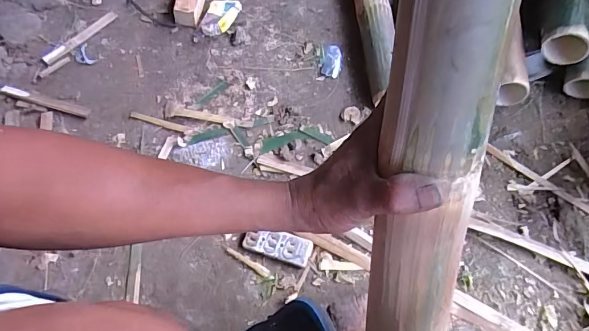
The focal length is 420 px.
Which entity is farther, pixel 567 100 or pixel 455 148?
pixel 567 100

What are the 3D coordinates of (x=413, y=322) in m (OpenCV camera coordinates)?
(0.092, 0.121, 0.325)

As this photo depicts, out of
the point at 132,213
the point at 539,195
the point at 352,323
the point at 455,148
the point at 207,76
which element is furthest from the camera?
the point at 207,76

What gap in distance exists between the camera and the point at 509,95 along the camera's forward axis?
32.24 inches

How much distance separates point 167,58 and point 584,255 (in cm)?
83.9

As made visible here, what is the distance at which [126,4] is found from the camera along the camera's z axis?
926 millimetres

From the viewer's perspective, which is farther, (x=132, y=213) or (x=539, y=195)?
(x=539, y=195)

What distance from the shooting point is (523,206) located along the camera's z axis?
0.715 metres

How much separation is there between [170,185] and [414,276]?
0.188m

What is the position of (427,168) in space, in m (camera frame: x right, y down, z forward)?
(0.084, 0.002, 0.266)

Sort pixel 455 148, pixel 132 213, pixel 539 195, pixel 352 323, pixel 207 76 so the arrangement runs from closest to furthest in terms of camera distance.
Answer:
1. pixel 455 148
2. pixel 132 213
3. pixel 352 323
4. pixel 539 195
5. pixel 207 76

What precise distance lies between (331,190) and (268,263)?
0.385 m

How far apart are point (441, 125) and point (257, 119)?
22.56 inches

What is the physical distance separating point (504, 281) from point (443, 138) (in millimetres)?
478

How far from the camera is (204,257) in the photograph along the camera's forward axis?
663mm

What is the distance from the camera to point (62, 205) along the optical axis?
0.278 meters

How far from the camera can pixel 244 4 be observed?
3.180 ft

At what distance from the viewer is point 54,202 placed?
277 millimetres

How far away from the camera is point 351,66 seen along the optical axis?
863 millimetres

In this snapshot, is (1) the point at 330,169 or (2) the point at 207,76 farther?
(2) the point at 207,76

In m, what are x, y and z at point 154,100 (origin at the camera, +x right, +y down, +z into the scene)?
(-0.272, -0.126, 0.817)

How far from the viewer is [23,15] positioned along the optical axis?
35.67 inches

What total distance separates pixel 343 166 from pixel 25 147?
217mm
